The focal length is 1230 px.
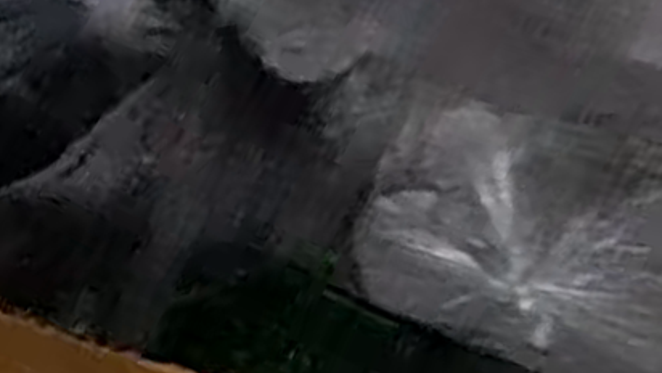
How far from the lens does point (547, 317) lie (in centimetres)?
68.3

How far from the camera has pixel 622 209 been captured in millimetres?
659

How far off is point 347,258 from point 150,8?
181 mm

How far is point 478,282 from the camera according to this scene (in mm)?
679

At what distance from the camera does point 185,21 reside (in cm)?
68.0

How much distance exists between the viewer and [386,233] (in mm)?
688

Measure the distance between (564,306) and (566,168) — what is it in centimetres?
7.8

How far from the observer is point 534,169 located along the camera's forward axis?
65.9cm

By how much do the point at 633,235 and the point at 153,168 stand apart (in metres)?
0.262

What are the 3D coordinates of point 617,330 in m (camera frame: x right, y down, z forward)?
(0.153, 0.077, 0.679)

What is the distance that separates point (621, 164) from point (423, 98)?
110 millimetres

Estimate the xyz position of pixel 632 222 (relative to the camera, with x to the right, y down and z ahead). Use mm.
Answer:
(157, 19, 661)

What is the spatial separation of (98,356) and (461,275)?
0.352 m

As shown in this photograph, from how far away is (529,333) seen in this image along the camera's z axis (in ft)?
2.251

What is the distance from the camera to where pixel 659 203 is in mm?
655

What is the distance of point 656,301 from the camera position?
0.673 meters

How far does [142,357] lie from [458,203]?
1.090 ft

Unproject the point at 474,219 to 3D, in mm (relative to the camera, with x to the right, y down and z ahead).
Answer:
(76, 17, 660)
